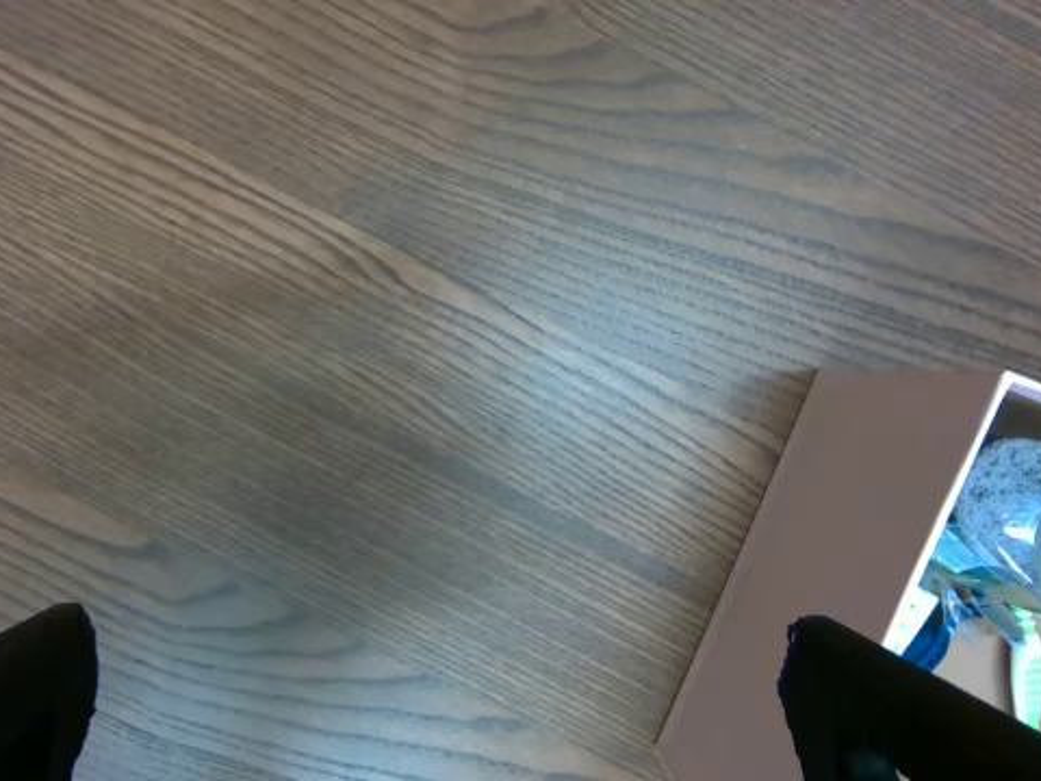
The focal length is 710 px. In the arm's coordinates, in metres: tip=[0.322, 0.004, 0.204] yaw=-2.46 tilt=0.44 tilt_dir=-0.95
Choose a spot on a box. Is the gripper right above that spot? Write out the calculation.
Box: pixel (892, 430)
Going straight down, the gripper lands at: (428, 462)
Offset right in the image ≈ 0.160 m
Offset up in the image ≈ 0.021 m
Image right, in the arm's axes = (cos(yaw), sin(yaw)) = (cos(-2.46), sin(-2.46)) = (-0.777, -0.630)
Image up, in the arm's axes = (-sin(yaw), cos(yaw)) = (0.630, -0.777)
Move = offset right * image right + offset up * image up = 0.160 * (-0.777, -0.630) + 0.021 * (0.630, -0.777) = (-0.111, -0.117) m
New position = tip + move = (0.322, 0.004) + (-0.111, -0.117) = (0.211, -0.113) m
Distance to move = sqrt((-0.111)^2 + (-0.117)^2) = 0.161 m
Lined up (within 0.02 m)? 0.161 >= 0.02, so no
